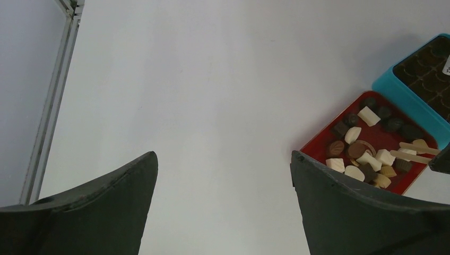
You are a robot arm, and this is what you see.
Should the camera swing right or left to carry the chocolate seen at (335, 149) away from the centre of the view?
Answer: left
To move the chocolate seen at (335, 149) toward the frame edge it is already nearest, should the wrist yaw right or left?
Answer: left
